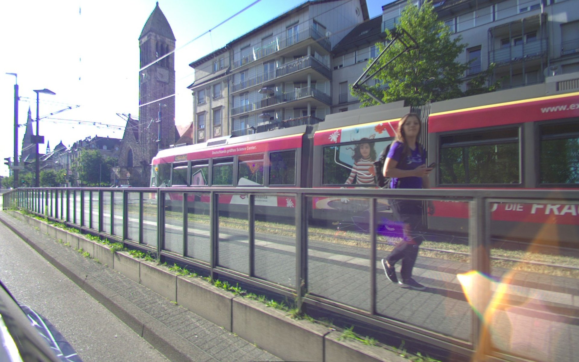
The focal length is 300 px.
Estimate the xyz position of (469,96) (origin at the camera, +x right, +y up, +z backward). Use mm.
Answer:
(4220, 1858, -6870)

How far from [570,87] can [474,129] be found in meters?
1.65

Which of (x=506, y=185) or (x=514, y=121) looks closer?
(x=506, y=185)

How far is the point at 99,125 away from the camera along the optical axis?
23320mm

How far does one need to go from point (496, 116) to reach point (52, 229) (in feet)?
34.7

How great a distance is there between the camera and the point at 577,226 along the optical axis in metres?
5.36

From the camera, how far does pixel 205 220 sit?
1145cm

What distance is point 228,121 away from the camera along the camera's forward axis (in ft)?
124

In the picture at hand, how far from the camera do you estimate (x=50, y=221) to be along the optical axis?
8.30 metres

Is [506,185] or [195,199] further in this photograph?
[195,199]

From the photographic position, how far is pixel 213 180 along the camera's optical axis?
13097mm

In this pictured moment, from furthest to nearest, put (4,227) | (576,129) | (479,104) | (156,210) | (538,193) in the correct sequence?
(156,210)
(4,227)
(479,104)
(576,129)
(538,193)

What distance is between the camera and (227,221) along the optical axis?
36.5 ft

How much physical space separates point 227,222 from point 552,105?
930cm

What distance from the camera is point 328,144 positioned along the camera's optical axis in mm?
9084

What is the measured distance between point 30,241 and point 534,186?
30.6 ft

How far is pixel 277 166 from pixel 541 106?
7.05m

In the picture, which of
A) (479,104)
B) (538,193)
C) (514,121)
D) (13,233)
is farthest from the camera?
(13,233)

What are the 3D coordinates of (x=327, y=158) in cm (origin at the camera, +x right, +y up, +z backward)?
(129, 63, -916)

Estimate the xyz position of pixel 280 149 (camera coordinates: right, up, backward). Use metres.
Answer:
(-0.15, 1.04, -10.45)

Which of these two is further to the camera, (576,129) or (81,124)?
(81,124)

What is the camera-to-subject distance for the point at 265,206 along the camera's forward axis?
35.7 feet

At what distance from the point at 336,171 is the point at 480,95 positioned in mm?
3887
